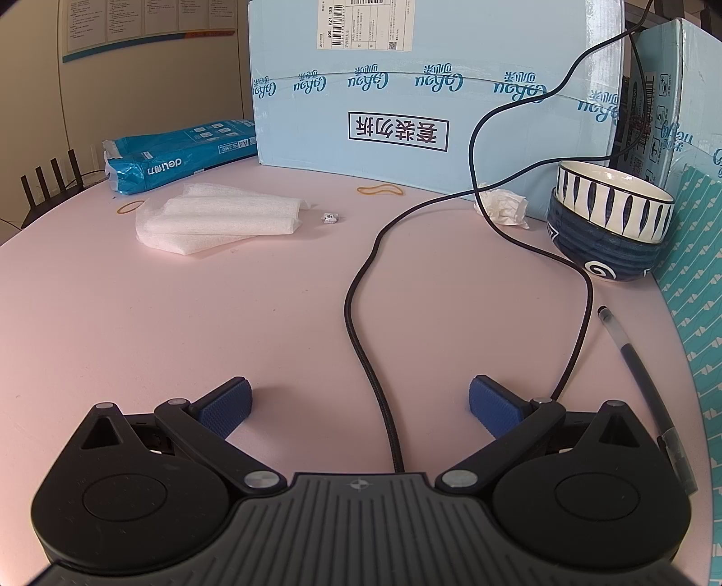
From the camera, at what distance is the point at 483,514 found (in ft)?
0.160

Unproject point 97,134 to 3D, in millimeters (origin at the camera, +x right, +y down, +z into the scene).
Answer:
(-1226, -785, 1067)

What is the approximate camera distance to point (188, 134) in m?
0.487

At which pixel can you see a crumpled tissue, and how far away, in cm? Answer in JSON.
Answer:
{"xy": [503, 205], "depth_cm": 27.6}

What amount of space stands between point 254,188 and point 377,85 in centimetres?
18.7

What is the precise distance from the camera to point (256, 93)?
0.396 meters

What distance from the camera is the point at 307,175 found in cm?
40.7

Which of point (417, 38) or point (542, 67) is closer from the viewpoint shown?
point (542, 67)

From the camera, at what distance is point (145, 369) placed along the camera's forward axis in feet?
0.499

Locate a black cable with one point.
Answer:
(348, 310)

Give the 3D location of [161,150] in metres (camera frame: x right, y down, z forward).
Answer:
(-0.318, -0.244, 0.433)

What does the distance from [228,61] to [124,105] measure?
29.41 inches

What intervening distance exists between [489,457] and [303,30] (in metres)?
0.450

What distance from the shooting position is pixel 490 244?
0.842 ft

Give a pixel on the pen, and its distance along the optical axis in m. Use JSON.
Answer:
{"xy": [632, 365], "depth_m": 0.143}

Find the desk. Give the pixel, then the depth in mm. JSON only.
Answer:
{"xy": [181, 316], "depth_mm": 187}

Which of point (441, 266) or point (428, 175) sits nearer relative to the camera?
point (441, 266)

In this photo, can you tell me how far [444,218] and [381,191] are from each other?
0.286 feet

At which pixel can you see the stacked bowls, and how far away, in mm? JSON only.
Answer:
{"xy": [609, 226], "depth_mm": 181}

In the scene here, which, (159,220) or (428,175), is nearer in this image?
(159,220)

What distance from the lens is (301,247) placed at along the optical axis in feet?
0.828

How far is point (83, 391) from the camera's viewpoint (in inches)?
5.33
